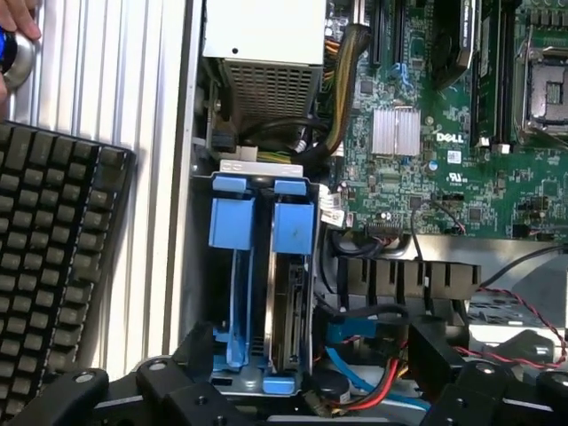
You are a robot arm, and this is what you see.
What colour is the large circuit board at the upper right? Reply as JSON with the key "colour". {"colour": "green"}
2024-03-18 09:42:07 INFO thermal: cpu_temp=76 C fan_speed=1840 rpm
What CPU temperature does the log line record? The log line records a CPU temperature of 76 C.
Pixel (472,345) or pixel (423,177): which one is farther away from the camera? Tell me briefly. It would be pixel (423,177).
How do the black keyboard seen at (53,267) and the spot seen at (292,306) compare, which is closer to the camera? Tell me briefly. the spot seen at (292,306)
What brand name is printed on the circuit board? The circuit board has the name DELL printed on it in white.
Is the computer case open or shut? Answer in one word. Open
